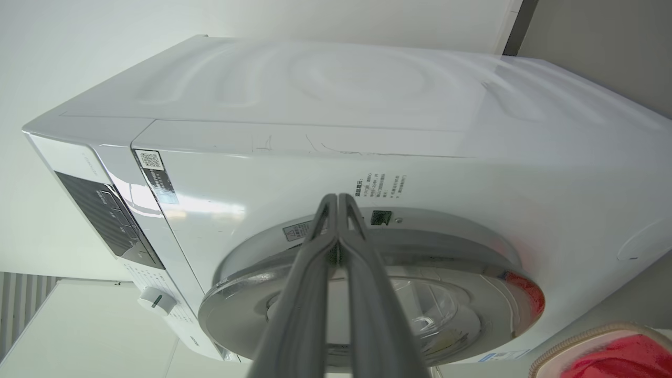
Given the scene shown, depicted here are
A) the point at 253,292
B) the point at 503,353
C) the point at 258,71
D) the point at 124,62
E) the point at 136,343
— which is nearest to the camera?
the point at 253,292

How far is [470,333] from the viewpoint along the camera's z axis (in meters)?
0.403

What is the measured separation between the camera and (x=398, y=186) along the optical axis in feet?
0.832

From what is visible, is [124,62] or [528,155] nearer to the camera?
[528,155]

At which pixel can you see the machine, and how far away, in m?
[367,105], 0.324 m

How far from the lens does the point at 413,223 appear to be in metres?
0.262

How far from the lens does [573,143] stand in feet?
0.919

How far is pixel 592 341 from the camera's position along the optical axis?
1.224 ft

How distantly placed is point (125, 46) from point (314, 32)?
51.2 centimetres

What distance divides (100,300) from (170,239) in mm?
1600

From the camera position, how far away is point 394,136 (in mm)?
260

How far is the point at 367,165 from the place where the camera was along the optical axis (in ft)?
0.778

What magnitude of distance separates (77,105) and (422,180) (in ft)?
1.268

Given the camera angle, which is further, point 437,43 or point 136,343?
point 136,343

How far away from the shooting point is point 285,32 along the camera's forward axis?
26.84 inches

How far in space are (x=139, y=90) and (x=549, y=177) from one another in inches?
19.09

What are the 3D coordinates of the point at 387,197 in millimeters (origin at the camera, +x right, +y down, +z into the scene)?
(55, 12, 262)

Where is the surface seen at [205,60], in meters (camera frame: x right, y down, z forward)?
(-0.230, -0.225, 0.462)
